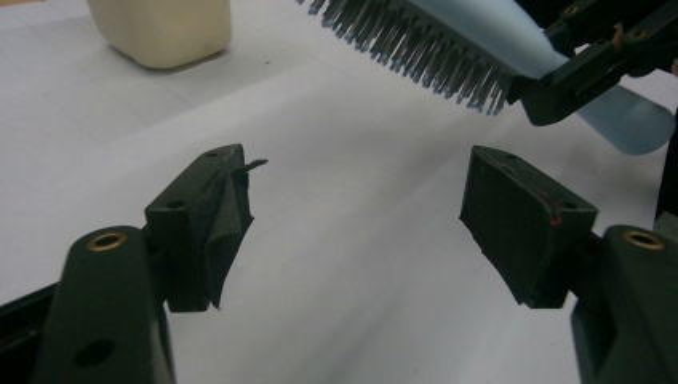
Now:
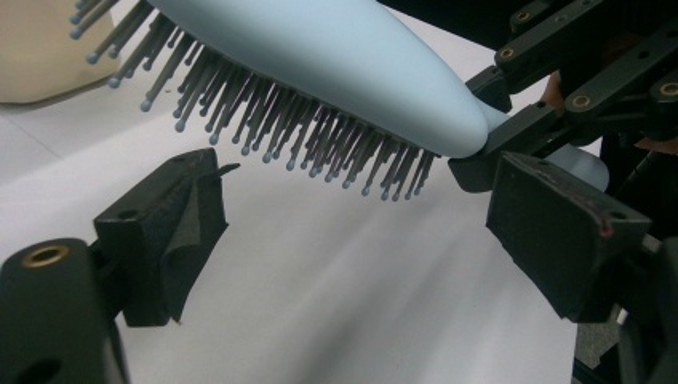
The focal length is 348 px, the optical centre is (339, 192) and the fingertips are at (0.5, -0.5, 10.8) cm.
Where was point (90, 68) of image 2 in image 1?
[212, 40]
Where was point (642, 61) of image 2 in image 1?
out of view
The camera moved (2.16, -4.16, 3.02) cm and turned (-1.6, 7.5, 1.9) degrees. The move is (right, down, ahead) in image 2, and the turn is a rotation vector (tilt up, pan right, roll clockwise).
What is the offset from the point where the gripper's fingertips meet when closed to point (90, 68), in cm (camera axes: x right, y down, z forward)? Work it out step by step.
In image 1: (212, 40)
Lens distortion: small
With the camera's turn undone = (212, 40) rotated by (1.6, -7.5, -1.9) degrees = (150, 24)
Shift in x = 150 - 90 = 60 px
Pixels from centre = 150 - 339 = -189 px
Depth = (focal length · move right - pixels from centre · move ahead) / shift = (348 · 2.16 - (-189) · 3.02) / 60 = (751.68 - (-570.78)) / 60 = 1322.46 / 60 = 22.0 cm
Right of the camera ≈ -15.9 cm
Down from the camera ≈ -8.0 cm
Offset = (right, down, depth) - fingertips = (-15.9, -8.0, 22.0) - (0.5, -0.5, 10.8) = (-16.4, -7.5, 11.2) cm
Would the fingertips close on that exact spot? no
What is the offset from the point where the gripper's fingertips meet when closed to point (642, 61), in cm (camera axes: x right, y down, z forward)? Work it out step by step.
In image 1: out of view, so can't triangulate
Depth ≈ 11.2 cm
Right of the camera = (x - centre x) · depth / focal length = (642 - 339) · 11.2 / 348 = 9.8 cm
Down from the camera = (y - centre y) · depth / focal length = (61 - 192) · 11.2 / 348 = -4.2 cm
Offset = (right, down, depth) - fingertips = (9.8, -4.2, 11.2) - (0.5, -0.5, 10.8) = (9.3, -3.7, 0.4) cm
Would the fingertips close on that exact spot? no
